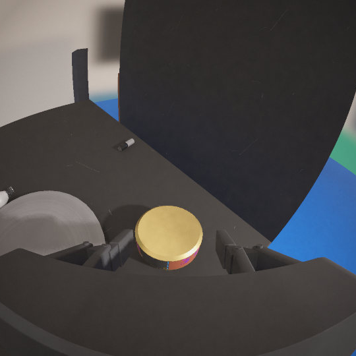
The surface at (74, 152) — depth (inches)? ~15.4 inches
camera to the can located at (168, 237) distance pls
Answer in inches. ~7.9 inches
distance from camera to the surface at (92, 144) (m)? ~0.424 meters
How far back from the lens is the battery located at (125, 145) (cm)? ~40.9 centimeters
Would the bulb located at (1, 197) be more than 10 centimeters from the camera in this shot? Yes
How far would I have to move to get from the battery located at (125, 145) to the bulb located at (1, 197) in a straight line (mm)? ~308 millimeters
